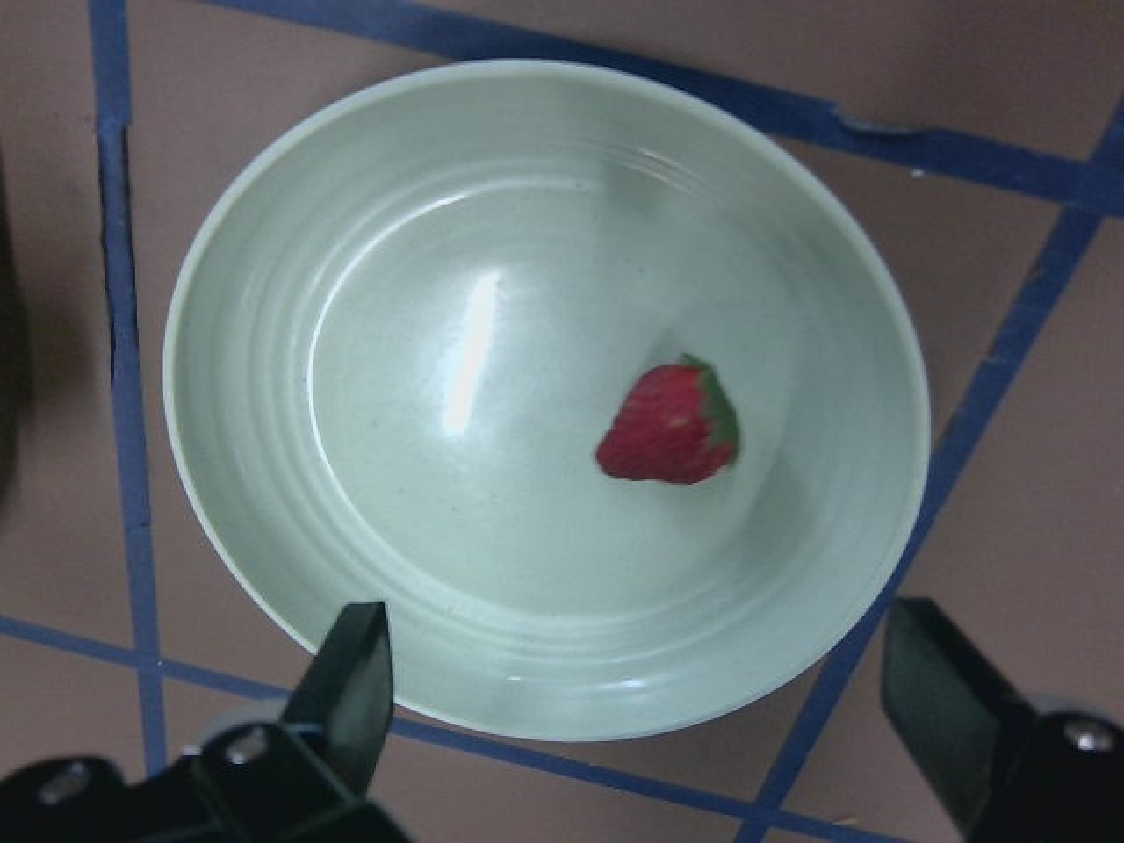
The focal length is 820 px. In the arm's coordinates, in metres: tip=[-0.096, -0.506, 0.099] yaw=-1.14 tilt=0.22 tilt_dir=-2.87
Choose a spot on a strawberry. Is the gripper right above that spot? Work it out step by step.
Strawberry: at (673, 434)
Going straight down, the gripper lands at: (631, 446)
Error right in the image ≈ 0.012 m
Error up in the image ≈ 0.004 m
Image right, in the arm's axes = (cos(yaw), sin(yaw)) = (cos(-1.14), sin(-1.14)) = (0.418, -0.909)
Image up, in the arm's axes = (-sin(yaw), cos(yaw)) = (0.909, 0.418)
Move = error right × image right + error up × image up = 0.012 × (0.418, -0.909) + 0.004 × (0.909, 0.418) = (0.009, -0.009) m
Goal = tip + move = (-0.096, -0.506) + (0.009, -0.009) = (-0.087, -0.515) m
Distance to move = √(0.009² + (-0.009)²) = 0.013 m
Lined up (within 0.02 m)? 0.013 < 0.02, so yes
